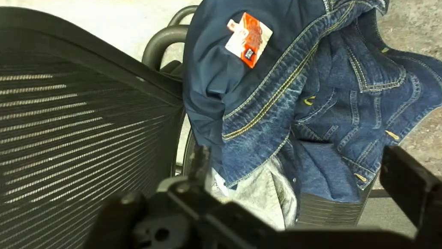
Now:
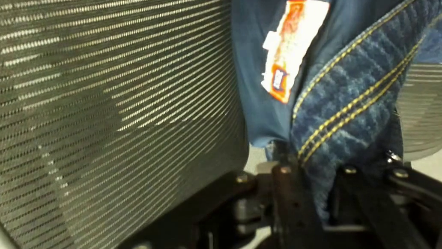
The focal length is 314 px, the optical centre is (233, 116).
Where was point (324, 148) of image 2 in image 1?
moved
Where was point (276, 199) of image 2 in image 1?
on the gripper
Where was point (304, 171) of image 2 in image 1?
on the gripper
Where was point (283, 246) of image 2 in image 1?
on the gripper
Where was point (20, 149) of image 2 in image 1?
out of view
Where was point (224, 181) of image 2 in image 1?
on the gripper
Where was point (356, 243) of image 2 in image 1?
on the gripper
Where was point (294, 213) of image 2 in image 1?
on the gripper
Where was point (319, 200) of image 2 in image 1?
on the gripper
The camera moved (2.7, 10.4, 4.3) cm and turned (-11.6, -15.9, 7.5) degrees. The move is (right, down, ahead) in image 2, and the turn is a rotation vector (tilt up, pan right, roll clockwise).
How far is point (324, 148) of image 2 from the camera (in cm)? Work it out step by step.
Same point in image 1: it moved, so can't triangulate
Estimated depth ≈ 12.7 cm
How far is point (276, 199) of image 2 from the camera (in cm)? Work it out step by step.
Same point in image 1: it moves with the camera, so can't triangulate
Estimated depth ≈ 10.3 cm
